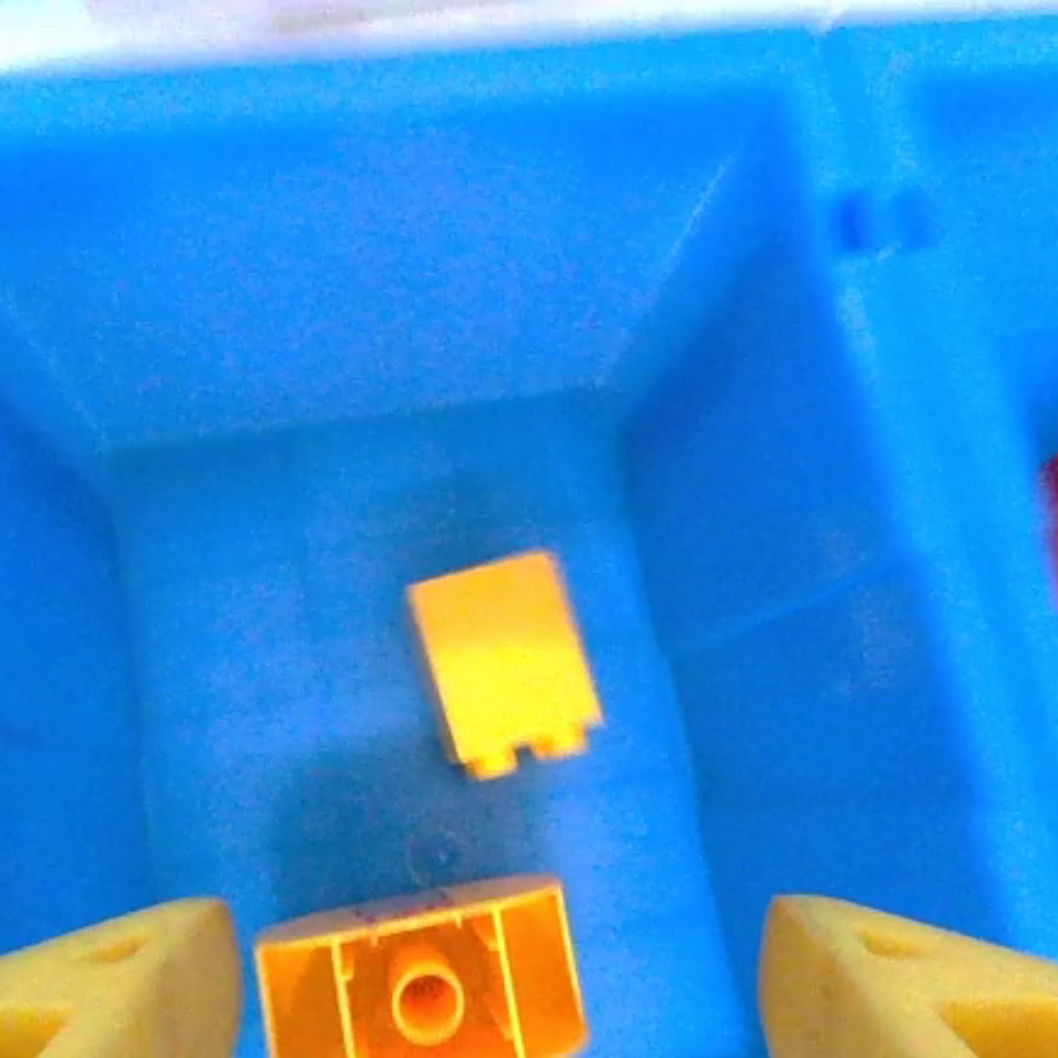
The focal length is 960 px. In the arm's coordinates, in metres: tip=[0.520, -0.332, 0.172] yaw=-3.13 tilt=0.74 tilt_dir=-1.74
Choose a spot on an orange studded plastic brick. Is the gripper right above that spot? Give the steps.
Orange studded plastic brick: pixel (425, 988)
Going straight down, the gripper lands at: (415, 903)
Error right in the picture ≈ 0.003 m
Error up in the picture ≈ -0.016 m
Picture right, in the arm's axes = (cos(yaw), sin(yaw)) = (cos(-3.13), sin(-3.13)) = (-1.000, -0.012)
Picture up, in the arm's axes = (-sin(yaw), cos(yaw)) = (0.012, -1.000)
Move = error right × picture right + error up × picture up = 0.003 × (-1.000, -0.012) + (-0.016) × (0.012, -1.000) = (-0.003, 0.016) m
Target = tip + move = (0.520, -0.332) + (-0.003, 0.016) = (0.517, -0.316) m
Length of the move = √((-0.003)² + 0.016²) = 0.016 m
Lined up (within 0.02 m)? 0.016 < 0.02, so yes
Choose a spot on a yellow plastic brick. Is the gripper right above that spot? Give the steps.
Yellow plastic brick: pixel (505, 659)
Going straight down, the gripper lands at: (415, 903)
Error right in the picture ≈ 0.019 m
Error up in the picture ≈ 0.048 m
Picture right, in the arm's axes = (cos(yaw), sin(yaw)) = (cos(-3.13), sin(-3.13)) = (-1.000, -0.012)
Picture up, in the arm's axes = (-sin(yaw), cos(yaw)) = (0.012, -1.000)
Move = error right × picture right + error up × picture up = 0.019 × (-1.000, -0.012) + 0.048 × (0.012, -1.000) = (-0.018, -0.048) m
Target = tip + move = (0.520, -0.332) + (-0.018, -0.048) = (0.502, -0.380) m
Length of the move = √((-0.018)² + (-0.048)²) = 0.051 m
Lined up (within 0.02 m)? 0.051 ≥ 0.02, so no
